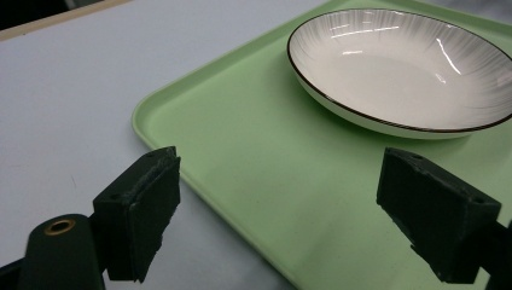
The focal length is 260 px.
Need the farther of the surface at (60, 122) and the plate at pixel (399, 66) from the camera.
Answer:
the plate at pixel (399, 66)
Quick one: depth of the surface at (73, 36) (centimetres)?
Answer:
Close to 31.6 cm.
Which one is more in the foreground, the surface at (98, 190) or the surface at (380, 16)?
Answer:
The surface at (98, 190), it seems.
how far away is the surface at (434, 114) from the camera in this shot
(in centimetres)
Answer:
Around 22.1 cm.
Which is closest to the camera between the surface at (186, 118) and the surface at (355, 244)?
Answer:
The surface at (355, 244) is closer to the camera.
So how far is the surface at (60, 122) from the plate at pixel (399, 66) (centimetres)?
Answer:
Estimated: 32.0 cm.
